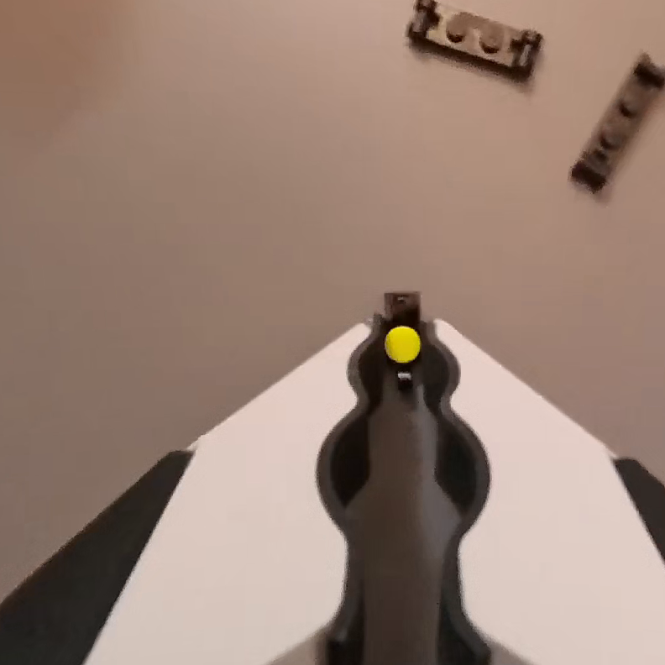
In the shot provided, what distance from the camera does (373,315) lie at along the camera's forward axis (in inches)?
6.18

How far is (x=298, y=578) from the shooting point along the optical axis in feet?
0.246

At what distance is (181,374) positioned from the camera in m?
0.164

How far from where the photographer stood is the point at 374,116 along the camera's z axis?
15.7 centimetres

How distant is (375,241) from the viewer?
6.17 inches

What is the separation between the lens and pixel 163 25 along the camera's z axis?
0.164 meters

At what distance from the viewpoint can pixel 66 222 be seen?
0.550ft

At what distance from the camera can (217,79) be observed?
0.532 feet

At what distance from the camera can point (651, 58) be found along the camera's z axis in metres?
0.147
